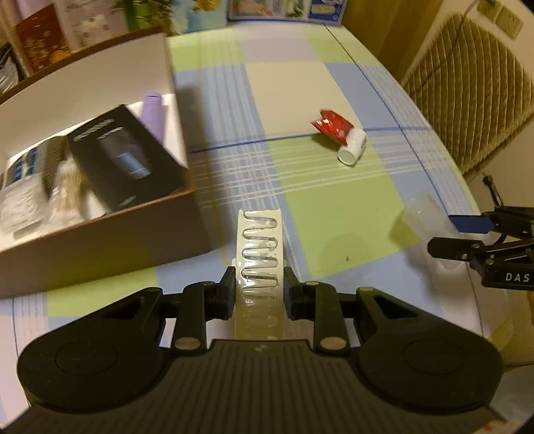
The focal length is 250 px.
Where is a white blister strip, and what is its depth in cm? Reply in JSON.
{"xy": [260, 246], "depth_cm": 13.8}
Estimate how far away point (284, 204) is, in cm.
26.3
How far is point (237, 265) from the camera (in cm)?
13.6
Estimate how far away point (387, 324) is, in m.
0.07
